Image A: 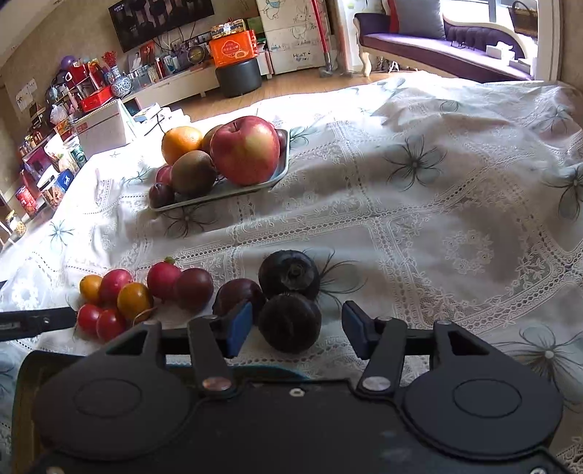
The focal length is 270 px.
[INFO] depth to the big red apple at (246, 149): 25.6 centimetres
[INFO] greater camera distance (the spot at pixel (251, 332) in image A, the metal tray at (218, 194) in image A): the metal tray at (218, 194) in image A
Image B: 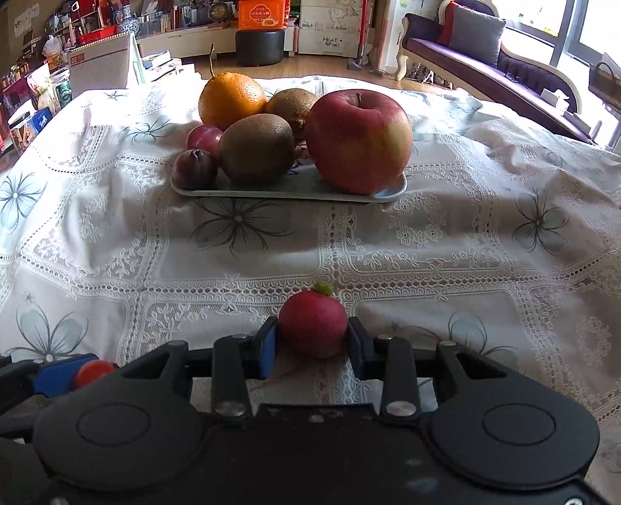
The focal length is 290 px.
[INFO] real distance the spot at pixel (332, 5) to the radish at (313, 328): 279.5 centimetres
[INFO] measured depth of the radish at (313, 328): 12.2 centimetres
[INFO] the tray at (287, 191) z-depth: 20.3 centimetres
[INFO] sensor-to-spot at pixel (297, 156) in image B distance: 22.1 centimetres
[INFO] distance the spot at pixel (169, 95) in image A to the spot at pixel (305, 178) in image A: 287.5 centimetres
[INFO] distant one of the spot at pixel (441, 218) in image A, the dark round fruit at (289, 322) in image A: the spot at pixel (441, 218) in image A
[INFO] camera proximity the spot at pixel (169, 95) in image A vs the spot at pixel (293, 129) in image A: the spot at pixel (293, 129) in image A
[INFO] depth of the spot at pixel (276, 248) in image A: 24.5 centimetres
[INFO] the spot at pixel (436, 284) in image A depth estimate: 17.9 centimetres
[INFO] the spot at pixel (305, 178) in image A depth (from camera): 28.7 centimetres
